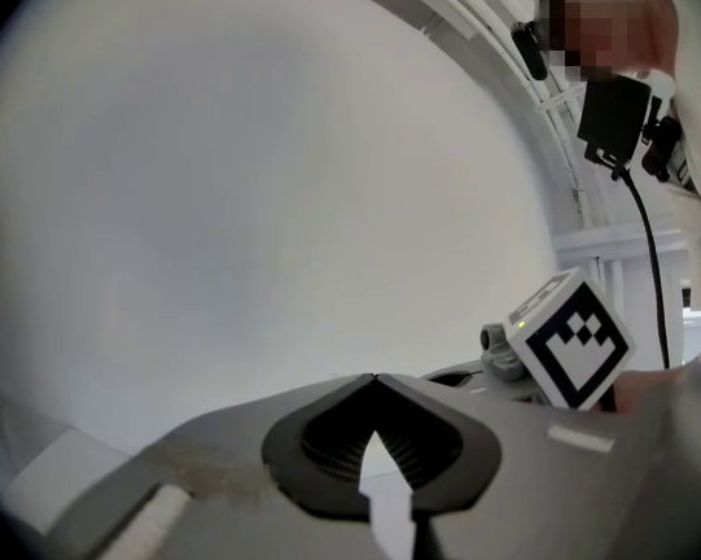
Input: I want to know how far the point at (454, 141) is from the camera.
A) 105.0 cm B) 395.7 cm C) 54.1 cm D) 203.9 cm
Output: C
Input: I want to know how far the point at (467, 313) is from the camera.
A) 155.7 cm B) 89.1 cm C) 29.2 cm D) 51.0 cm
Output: D
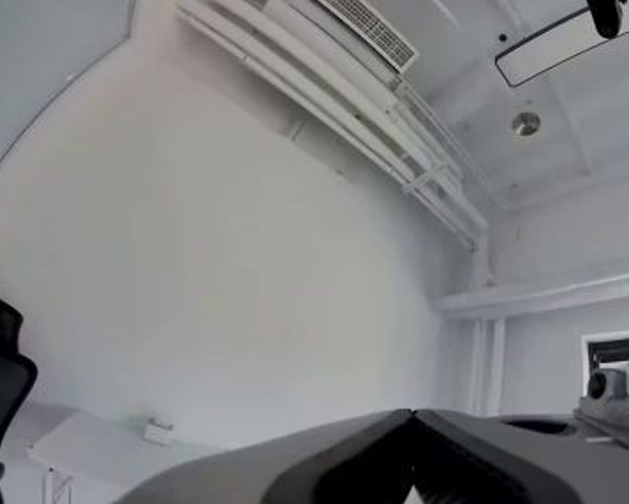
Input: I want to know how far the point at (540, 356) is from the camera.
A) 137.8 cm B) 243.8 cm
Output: A
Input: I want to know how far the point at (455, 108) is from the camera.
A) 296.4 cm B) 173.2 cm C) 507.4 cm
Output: B
